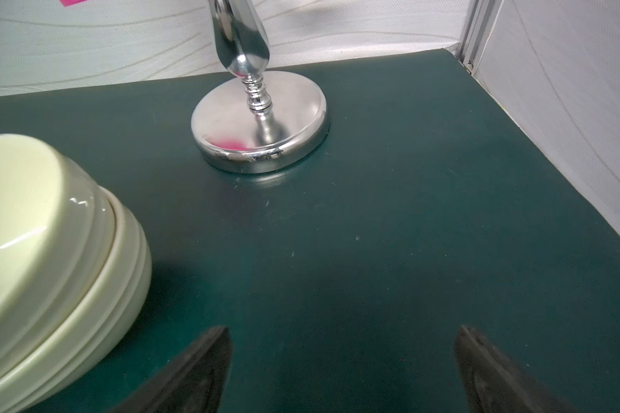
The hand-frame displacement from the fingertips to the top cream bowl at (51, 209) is 0.119 m to the left, 0.043 m up and 0.025 m forward.
